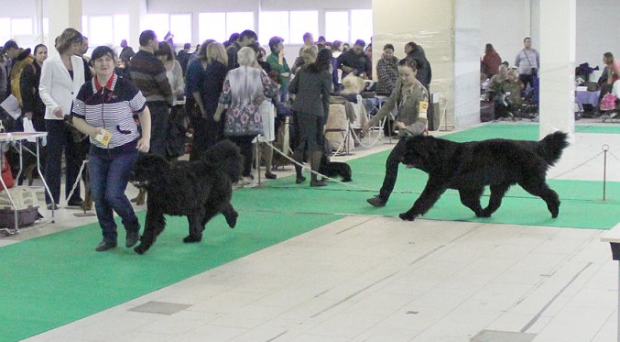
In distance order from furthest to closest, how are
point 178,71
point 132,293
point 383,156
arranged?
point 383,156, point 178,71, point 132,293

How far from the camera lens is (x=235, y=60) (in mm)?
11575

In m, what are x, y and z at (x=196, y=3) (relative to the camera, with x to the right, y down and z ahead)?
(-3.61, -5.33, 31.42)

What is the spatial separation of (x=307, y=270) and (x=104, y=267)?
1.44m

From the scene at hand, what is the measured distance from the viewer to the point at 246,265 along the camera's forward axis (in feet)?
23.0

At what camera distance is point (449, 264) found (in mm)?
6924

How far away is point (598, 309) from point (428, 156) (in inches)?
112

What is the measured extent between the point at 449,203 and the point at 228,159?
2923mm

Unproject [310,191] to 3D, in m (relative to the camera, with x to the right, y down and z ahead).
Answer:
(0.00, 0.22, 10.66)

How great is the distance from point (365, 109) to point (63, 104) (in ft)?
26.2

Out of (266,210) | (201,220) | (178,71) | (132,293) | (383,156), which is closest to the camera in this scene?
(132,293)

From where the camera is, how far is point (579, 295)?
5977 millimetres

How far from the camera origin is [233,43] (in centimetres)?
1235

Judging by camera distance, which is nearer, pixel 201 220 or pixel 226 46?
pixel 201 220

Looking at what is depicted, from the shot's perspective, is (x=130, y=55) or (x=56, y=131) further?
(x=130, y=55)

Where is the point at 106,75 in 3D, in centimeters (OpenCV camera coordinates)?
(-148, -69, 719)

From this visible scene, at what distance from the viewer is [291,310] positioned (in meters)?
5.71

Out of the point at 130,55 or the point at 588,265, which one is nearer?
the point at 588,265

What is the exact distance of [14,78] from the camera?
34.9 ft

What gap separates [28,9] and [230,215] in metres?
27.0

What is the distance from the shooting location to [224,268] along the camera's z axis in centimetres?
692

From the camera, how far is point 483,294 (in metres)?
6.04

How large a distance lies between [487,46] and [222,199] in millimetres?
15868
